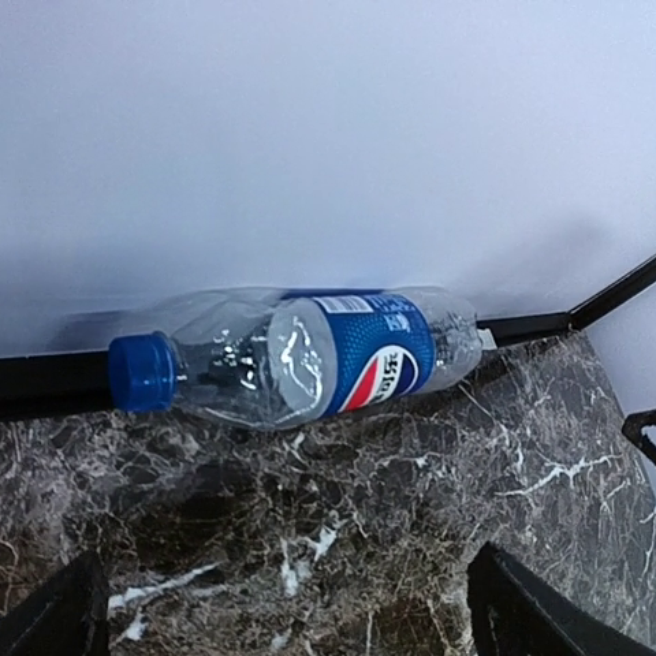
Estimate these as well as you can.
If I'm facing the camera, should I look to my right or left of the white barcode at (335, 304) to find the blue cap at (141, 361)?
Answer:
Right
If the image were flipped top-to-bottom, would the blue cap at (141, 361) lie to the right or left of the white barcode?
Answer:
Left
